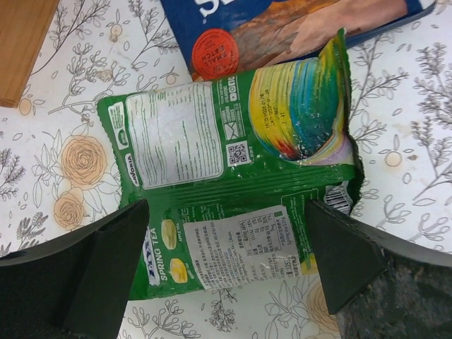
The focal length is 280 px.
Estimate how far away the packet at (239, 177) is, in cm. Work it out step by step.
True size ≈ 11.5 cm
Endpoints: (222, 78), (257, 280)
Size in pixels = √((257 − 222)² + (280 − 78)²) = 205 px
Distance = focal length × true size ÷ size in pixels = 280 × 11.5 ÷ 205 = 15.7 cm
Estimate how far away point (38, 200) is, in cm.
21.4
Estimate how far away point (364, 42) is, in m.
0.16
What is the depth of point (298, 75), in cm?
13.5
